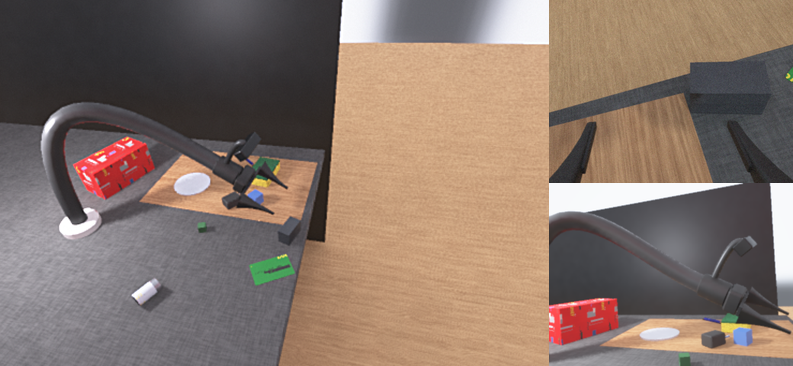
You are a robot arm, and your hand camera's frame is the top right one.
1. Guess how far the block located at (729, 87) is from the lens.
0.173 metres.
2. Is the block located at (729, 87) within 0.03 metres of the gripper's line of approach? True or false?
False.
